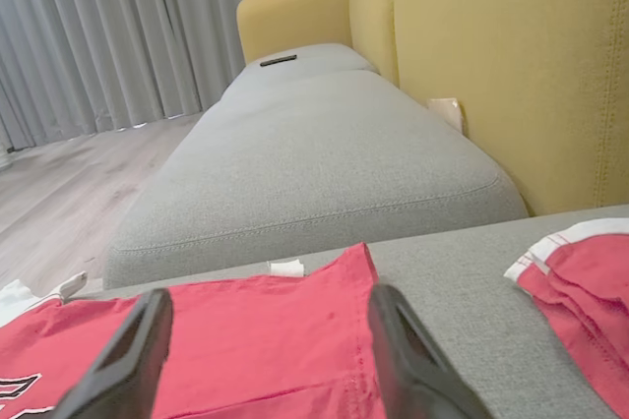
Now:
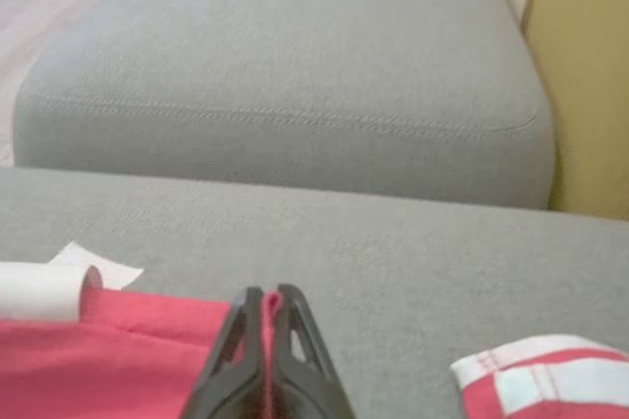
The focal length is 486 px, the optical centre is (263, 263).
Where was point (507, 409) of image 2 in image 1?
[543, 260]
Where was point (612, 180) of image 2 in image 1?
[571, 200]
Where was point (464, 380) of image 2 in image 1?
[514, 276]
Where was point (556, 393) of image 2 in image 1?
[566, 241]
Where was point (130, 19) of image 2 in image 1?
[182, 188]
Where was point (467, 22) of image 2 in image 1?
[425, 136]
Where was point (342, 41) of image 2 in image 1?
[342, 165]
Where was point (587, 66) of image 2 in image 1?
[520, 138]
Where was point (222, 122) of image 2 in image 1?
[274, 232]
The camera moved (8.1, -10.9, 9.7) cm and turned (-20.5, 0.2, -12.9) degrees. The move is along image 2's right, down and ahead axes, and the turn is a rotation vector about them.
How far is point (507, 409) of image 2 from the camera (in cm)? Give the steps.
Same point in image 1: (543, 260)
Lens distortion: small
Corrected for the turn = (543, 260) rotated by (20.5, -0.2, 12.9) degrees = (567, 148)
Parallax in y = 148 - 409 = -261 px
Pixels from centre = 148 - 263 = -115 px
Depth = (focal length × move down - pixels from centre × move ahead) / parallax = (486 × (-10.9) - (-115) × 9.7) / (-261) = (-5297.4 - (-1115.5)) / (-261) = -4181.9 / (-261) = 16.0 cm
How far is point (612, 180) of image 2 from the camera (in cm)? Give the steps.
Same point in image 1: (571, 200)
Lens distortion: small
Corrected for the turn = (571, 200) rotated by (20.5, -0.2, 12.9) degrees = (624, 90)
Parallax in y = 90 - 180 = -90 px
Pixels from centre = 90 - 263 = -173 px
Depth = (focal length × move down - pixels from centre × move ahead) / parallax = (486 × (-10.9) - (-173) × 9.7) / (-90) = (-5297.4 - (-1678.1)) / (-90) = -3619.3 / (-90) = 40.2 cm
